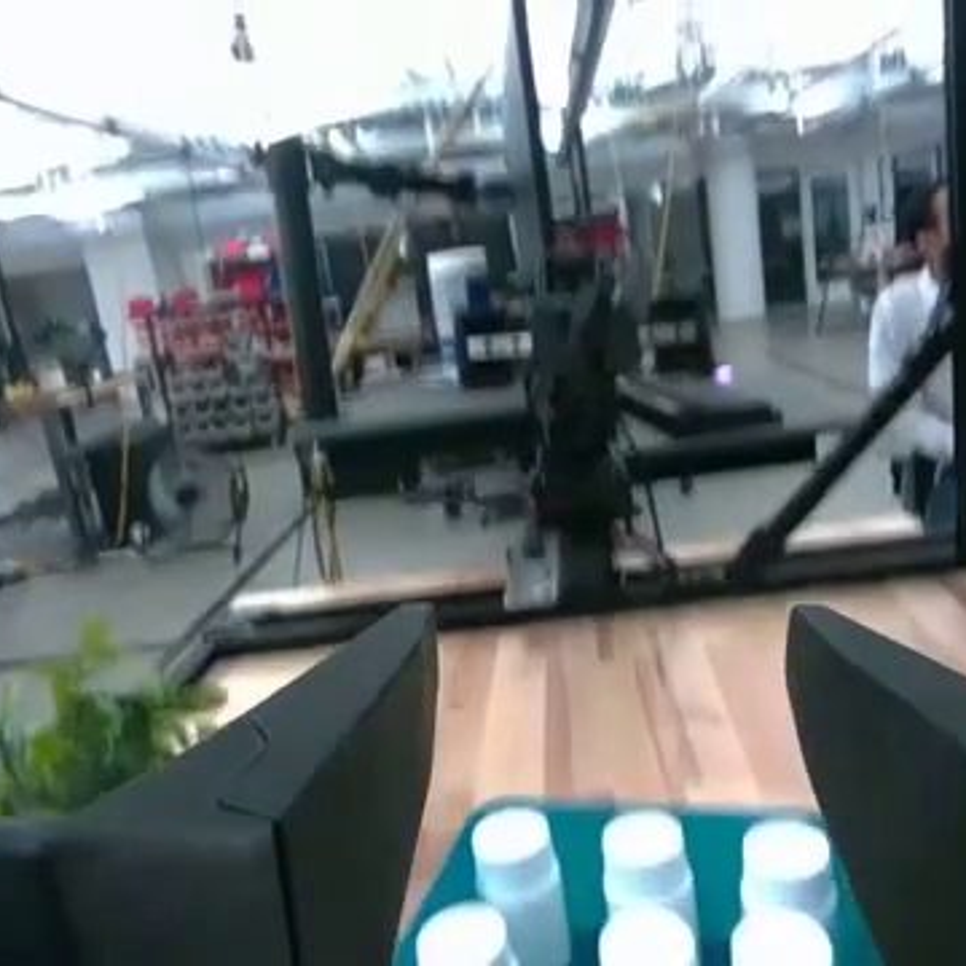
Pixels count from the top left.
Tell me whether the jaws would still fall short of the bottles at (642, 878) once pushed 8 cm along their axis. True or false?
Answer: True.
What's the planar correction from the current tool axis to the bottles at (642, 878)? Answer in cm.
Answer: 3.4 right and 22.1 down
